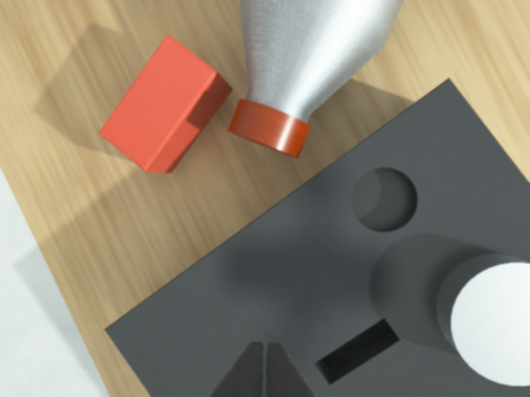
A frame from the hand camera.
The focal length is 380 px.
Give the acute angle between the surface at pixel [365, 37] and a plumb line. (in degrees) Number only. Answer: 30
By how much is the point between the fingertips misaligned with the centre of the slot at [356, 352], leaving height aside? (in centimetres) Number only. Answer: 3.3
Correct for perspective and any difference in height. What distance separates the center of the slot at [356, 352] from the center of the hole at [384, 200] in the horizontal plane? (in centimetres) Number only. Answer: 5.6
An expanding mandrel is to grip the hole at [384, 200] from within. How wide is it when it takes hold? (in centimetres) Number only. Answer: 2.3
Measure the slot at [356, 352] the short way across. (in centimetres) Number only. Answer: 1.0
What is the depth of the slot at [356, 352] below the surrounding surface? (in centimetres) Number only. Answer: 1.3
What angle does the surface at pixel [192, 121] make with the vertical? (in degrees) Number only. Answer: 0
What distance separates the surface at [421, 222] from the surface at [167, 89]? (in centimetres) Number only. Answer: 11.0
